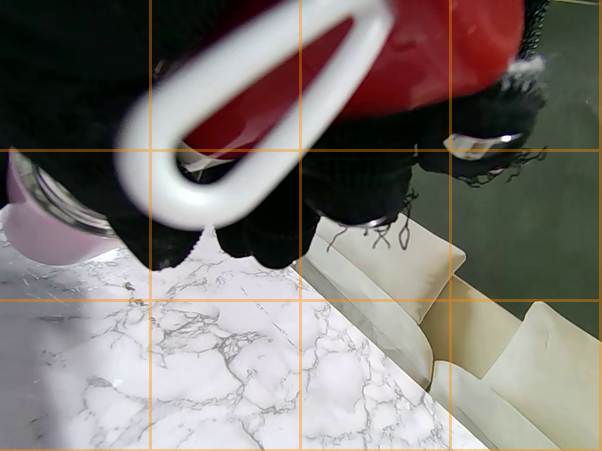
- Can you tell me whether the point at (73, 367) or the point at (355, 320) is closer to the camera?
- The point at (73, 367).
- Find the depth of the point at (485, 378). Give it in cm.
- Roughly 49.9 centimeters.
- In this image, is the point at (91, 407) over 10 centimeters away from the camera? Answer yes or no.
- Yes.
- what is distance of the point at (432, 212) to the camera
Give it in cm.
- Roughly 62.2 centimeters.
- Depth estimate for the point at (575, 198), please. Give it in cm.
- Roughly 46.1 centimeters.
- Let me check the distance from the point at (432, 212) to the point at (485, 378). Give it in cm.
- Roughly 28.7 centimeters.
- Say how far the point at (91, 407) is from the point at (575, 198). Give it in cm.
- Roughly 59.7 centimeters.
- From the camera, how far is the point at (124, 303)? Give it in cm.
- Roughly 33.3 centimeters.
